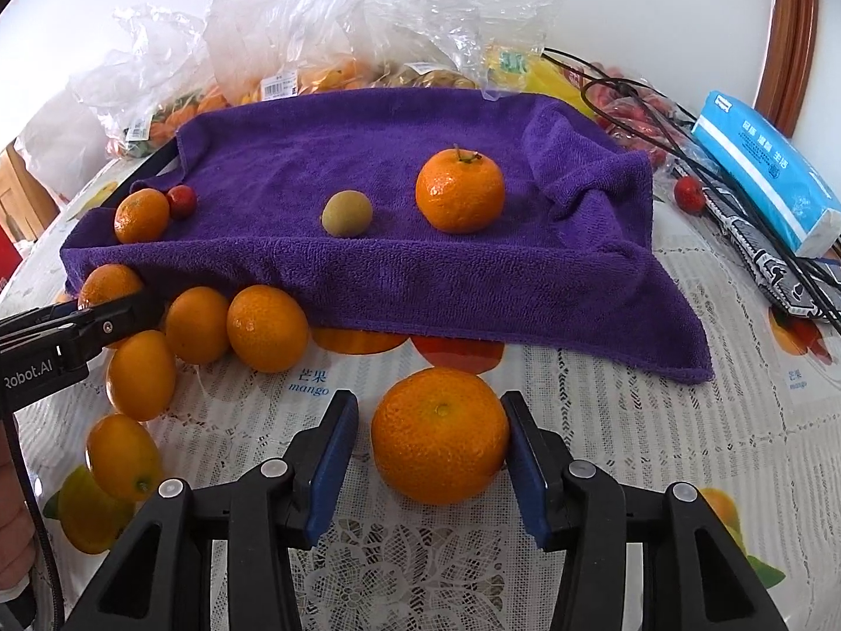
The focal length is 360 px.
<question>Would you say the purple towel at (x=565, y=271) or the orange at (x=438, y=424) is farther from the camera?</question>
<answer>the purple towel</answer>
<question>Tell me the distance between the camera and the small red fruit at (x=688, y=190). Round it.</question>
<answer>8 inches</answer>
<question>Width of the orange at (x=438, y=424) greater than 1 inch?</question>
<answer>yes</answer>
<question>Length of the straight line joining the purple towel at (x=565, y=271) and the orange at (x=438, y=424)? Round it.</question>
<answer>3 inches</answer>
